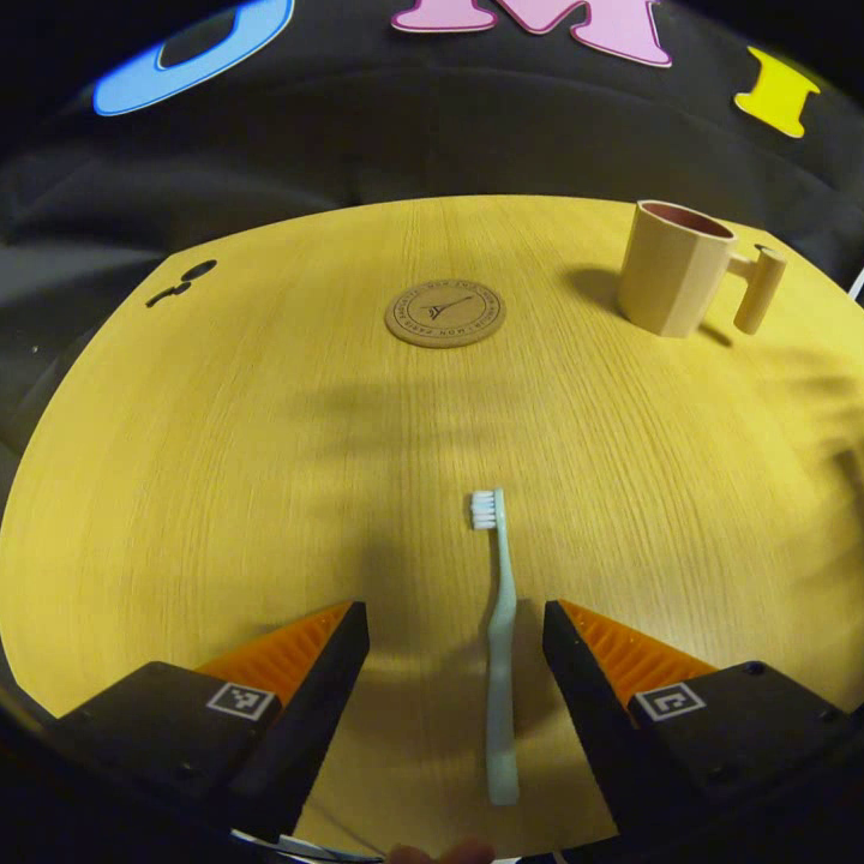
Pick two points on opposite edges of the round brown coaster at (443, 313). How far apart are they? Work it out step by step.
Physical size ≈ 8.6 cm
Edge pixels: (389, 313), (501, 313)
Size in the image = 501 - 389 = 112 px
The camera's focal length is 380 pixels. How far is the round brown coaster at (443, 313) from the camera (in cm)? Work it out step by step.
Depth = focal length × physical size / size in the image = 380 × 8.6 / 112 = 29.2 cm
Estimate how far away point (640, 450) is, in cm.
20.2
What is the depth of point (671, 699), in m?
0.062
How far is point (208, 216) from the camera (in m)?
0.387
